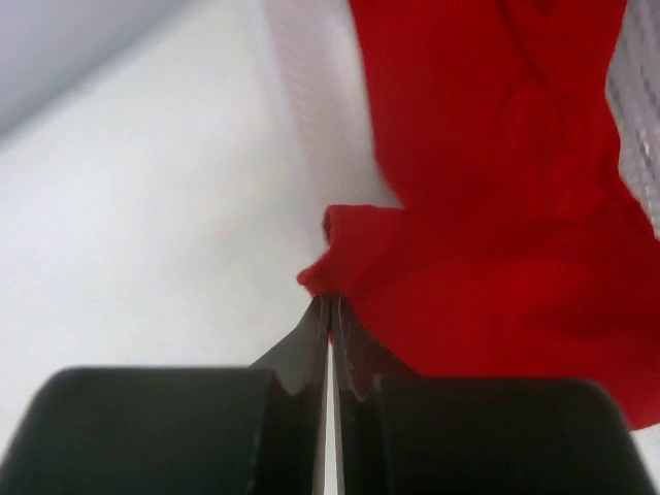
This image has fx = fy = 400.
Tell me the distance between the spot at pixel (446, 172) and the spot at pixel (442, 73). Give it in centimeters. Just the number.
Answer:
7.0
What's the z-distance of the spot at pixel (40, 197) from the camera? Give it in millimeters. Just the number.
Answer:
411
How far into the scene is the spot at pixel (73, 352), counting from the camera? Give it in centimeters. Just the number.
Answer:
42.9
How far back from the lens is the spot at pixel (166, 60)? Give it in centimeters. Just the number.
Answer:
37.0
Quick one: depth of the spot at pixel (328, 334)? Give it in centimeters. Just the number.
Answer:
10.4
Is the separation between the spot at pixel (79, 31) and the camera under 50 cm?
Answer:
Yes
